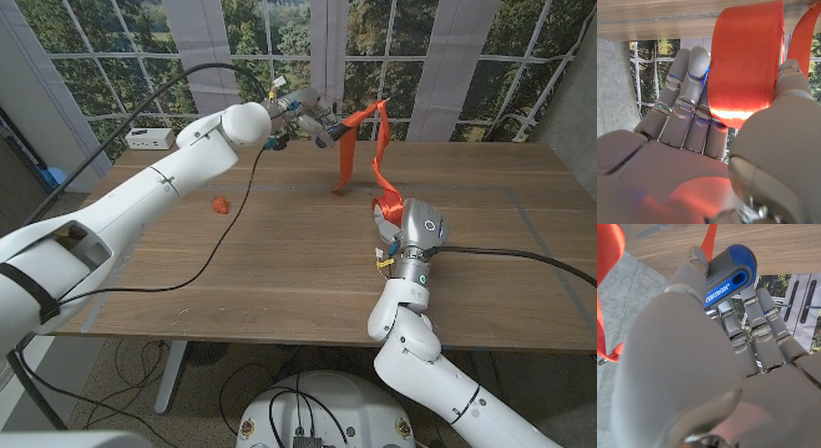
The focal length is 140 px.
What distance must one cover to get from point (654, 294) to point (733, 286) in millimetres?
840

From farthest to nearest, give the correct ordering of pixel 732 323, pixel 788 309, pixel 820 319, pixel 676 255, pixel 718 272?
pixel 676 255, pixel 788 309, pixel 820 319, pixel 732 323, pixel 718 272

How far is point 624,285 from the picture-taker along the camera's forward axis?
0.767 meters

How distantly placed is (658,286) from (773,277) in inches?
26.32

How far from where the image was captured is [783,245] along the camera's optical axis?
0.322 metres

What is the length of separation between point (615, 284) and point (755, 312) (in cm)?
80.6

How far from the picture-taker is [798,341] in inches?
13.46

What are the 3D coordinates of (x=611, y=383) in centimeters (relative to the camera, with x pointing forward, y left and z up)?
(80.5, 49.0, -22.7)

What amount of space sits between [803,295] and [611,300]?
814 mm

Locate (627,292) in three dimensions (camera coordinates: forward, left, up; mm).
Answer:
(780, 396, 201)

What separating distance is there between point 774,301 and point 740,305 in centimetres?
12.7

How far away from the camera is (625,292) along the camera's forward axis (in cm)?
77.5

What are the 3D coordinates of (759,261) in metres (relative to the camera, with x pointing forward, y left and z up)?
(0.411, -0.158, 0.212)

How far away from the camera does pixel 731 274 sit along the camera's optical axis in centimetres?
10.7

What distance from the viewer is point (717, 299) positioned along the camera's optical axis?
0.400 feet

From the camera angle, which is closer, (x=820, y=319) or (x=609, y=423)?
(x=820, y=319)

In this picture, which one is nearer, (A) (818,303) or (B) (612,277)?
(A) (818,303)

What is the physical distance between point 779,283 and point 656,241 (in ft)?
1.499

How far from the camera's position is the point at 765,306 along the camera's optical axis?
12.6 centimetres

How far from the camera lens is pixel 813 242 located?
0.280 m

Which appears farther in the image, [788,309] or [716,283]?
[788,309]

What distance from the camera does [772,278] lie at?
1.462 feet

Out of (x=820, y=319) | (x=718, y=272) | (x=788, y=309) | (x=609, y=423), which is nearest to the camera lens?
(x=718, y=272)
